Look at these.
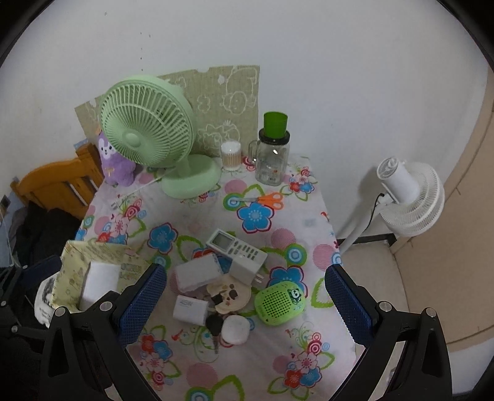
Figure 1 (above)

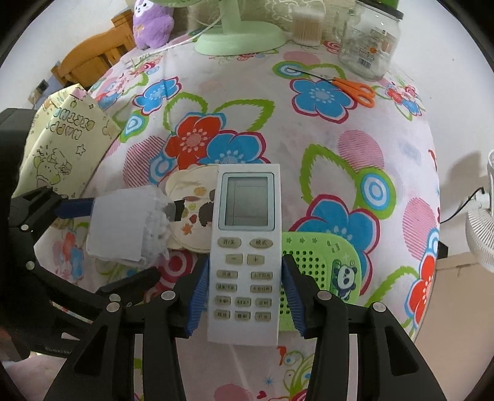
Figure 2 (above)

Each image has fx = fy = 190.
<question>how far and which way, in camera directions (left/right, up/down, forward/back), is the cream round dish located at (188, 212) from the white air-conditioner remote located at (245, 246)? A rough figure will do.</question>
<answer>left: 44 millimeters, up: 20 millimeters, forward: 32 millimeters</answer>
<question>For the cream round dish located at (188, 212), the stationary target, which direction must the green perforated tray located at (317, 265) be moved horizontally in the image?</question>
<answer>left</answer>
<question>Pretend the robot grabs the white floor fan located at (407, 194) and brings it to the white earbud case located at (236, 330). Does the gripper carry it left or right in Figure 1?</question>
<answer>left</answer>
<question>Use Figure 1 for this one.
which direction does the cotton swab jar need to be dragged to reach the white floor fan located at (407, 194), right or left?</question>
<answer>right</answer>
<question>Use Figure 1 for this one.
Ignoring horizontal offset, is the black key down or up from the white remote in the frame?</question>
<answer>down</answer>
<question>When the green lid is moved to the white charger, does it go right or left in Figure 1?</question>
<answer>left</answer>
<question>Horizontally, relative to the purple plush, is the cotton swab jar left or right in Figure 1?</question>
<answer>right</answer>
